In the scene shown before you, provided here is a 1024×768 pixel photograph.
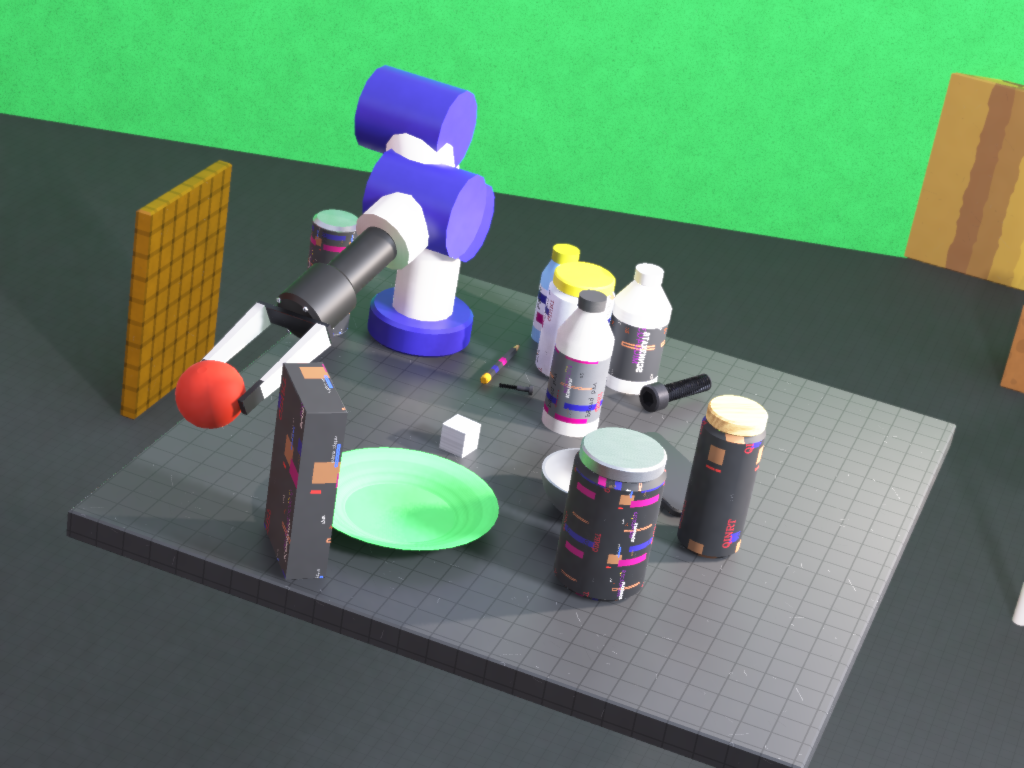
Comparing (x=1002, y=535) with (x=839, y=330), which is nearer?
(x=1002, y=535)

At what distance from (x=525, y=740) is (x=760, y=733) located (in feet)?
4.98

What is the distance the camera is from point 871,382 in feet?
15.18

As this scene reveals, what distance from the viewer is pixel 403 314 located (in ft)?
7.72

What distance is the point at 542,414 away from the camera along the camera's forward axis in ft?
7.41

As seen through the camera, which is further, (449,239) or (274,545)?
(449,239)

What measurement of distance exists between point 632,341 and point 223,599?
4.604 feet

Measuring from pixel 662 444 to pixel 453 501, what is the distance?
0.905ft

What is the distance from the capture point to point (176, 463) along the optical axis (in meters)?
2.07

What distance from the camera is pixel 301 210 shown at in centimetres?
497.7

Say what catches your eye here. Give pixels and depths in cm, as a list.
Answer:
- jar [722,477]: 201.4 cm

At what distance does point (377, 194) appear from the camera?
2.13m

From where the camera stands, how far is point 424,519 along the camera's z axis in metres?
2.04

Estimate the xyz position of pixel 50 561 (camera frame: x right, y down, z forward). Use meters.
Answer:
(-0.767, 0.295, 3.536)

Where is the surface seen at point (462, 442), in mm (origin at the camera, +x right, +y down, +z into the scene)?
(-50, 59, 2155)

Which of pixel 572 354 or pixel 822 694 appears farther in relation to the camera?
pixel 572 354

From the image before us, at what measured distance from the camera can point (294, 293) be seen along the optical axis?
203.2cm

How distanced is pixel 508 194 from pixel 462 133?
307.4cm
